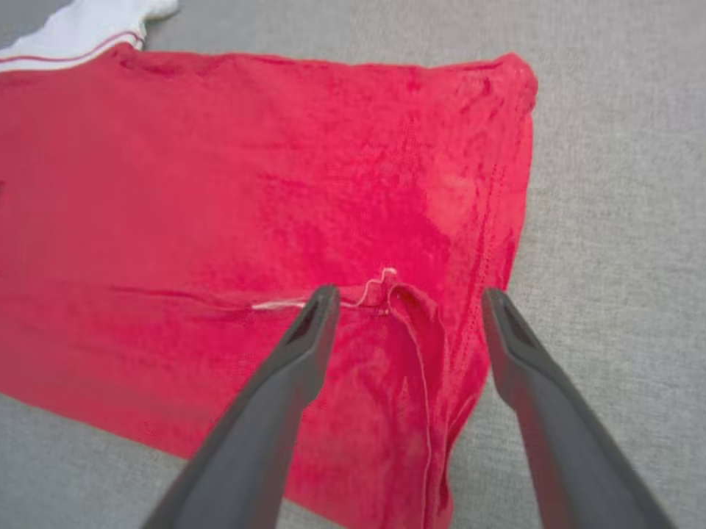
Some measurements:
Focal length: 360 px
Q: From the camera's point of view, is pixel (137, 499) or pixel (32, 242) farther away?
(A) pixel (137, 499)
(B) pixel (32, 242)
A: B
Q: distance pixel (466, 210) and pixel (589, 319)
(A) 3.5 centimeters
(B) 7.3 centimeters
A: B
Q: depth from camera for pixel (457, 136)
(A) 18.4 centimeters
(B) 26.9 centimeters
A: A
Q: Please tell me whether pixel (466, 210) or pixel (378, 101) is farther from the camera.
(A) pixel (378, 101)
(B) pixel (466, 210)
A: A
Q: What's the spatial distance between pixel (137, 499) and pixel (32, 242)?
(A) 25.7 centimeters
(B) 39.6 centimeters
(C) 16.7 centimeters
A: C
Q: Find the distance between pixel (90, 162) and the camera.
(A) 24.6 centimeters
(B) 12.6 centimeters
(C) 6.4 centimeters
A: A
Q: Checking: how far is pixel (589, 319) from my camera right now?
(A) 24.0 centimeters
(B) 5.5 centimeters
(C) 14.7 centimeters
(D) 9.0 centimeters
A: C
Q: Now find how far pixel (378, 101) is from pixel (90, 162).
(A) 28.7 centimeters
(B) 43.9 centimeters
(C) 18.8 centimeters
A: C
